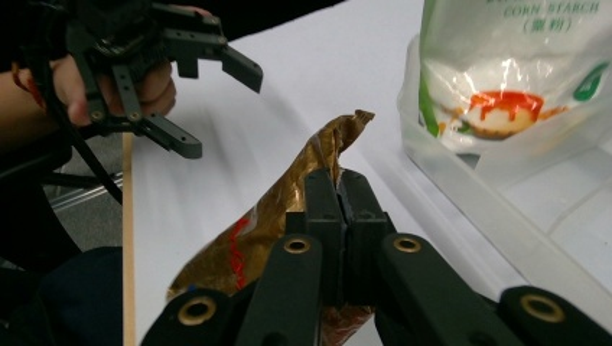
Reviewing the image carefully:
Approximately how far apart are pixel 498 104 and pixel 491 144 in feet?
0.091

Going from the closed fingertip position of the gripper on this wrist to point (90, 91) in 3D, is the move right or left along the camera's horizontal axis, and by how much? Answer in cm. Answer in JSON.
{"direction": "left", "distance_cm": 15.1}

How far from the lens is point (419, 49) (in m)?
0.214

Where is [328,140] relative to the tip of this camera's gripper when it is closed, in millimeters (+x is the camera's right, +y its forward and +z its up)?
(0, 7, 19)

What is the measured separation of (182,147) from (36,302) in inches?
8.73

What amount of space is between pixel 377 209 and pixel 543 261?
0.133 m

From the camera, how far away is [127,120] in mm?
213

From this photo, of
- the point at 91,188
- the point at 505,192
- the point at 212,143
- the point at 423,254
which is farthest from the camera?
the point at 91,188

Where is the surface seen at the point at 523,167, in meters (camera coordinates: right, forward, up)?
(0.155, 0.222, 0.004)

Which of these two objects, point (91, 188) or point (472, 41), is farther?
point (91, 188)

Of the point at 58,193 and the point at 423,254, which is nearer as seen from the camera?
the point at 423,254

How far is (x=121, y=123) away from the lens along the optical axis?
0.213m

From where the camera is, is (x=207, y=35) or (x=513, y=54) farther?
(x=207, y=35)

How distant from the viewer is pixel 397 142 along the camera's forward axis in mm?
278

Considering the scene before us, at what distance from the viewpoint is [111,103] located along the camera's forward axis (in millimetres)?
217

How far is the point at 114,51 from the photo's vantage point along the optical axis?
0.718 ft

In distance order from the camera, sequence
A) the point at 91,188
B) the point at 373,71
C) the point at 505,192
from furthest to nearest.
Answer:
the point at 91,188
the point at 373,71
the point at 505,192

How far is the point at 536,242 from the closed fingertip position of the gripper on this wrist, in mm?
119

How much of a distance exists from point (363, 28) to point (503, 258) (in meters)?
0.338

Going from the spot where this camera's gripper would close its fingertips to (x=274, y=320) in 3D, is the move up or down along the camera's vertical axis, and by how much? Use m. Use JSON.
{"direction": "down", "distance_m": 0.017}

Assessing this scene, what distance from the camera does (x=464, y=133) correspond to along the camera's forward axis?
0.722ft

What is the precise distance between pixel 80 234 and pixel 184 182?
1148 mm

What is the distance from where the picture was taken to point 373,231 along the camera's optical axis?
3.07 inches

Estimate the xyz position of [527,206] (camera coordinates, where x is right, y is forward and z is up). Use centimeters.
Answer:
(15.4, 21.6, -2.4)

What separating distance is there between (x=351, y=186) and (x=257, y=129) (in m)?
0.241

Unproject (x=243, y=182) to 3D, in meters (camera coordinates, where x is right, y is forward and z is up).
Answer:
(-0.055, 0.280, -0.008)

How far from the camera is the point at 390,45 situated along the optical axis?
1.252ft
